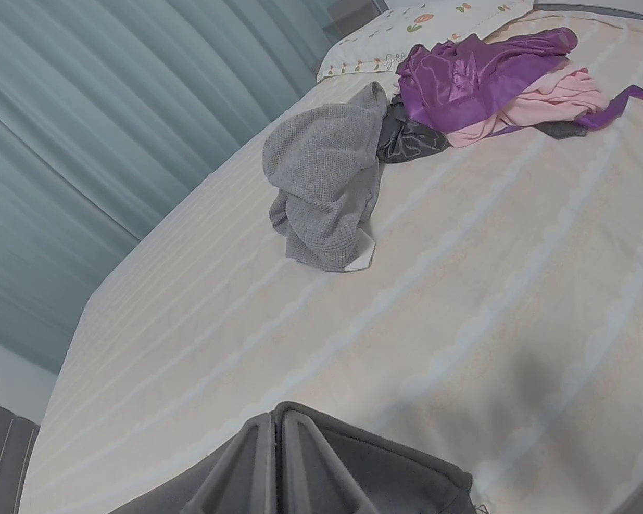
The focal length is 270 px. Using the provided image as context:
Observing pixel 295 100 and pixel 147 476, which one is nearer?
pixel 147 476

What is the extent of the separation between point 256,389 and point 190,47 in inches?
56.13

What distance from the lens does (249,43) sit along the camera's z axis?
108.4 centimetres

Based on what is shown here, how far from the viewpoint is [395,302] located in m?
0.239

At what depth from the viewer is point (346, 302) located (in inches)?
10.48

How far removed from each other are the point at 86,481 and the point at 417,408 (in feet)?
1.760

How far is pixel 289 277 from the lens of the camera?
1.101ft

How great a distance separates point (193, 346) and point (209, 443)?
15.5cm

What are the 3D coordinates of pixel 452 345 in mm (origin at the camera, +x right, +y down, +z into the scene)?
(99, 63, 190)

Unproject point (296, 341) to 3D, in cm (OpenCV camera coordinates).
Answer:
(-2.4, 8.5, 26.5)

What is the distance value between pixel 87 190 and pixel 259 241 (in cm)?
128.7

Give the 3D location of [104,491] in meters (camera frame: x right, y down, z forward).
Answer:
(-0.304, 0.346, 0.225)

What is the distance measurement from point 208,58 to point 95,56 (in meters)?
0.537

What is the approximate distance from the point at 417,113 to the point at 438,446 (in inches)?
14.65

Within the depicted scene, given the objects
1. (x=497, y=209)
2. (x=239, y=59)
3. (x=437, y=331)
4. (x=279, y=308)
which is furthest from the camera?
(x=239, y=59)

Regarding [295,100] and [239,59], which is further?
[295,100]

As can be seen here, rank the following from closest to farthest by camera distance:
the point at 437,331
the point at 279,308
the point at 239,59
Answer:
the point at 437,331, the point at 279,308, the point at 239,59

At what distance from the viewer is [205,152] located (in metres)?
1.231

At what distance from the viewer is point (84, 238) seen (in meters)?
1.154

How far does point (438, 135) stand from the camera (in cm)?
34.6

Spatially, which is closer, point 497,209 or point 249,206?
point 497,209

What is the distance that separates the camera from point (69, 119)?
857 millimetres

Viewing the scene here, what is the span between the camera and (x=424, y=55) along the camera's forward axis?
12.74 inches
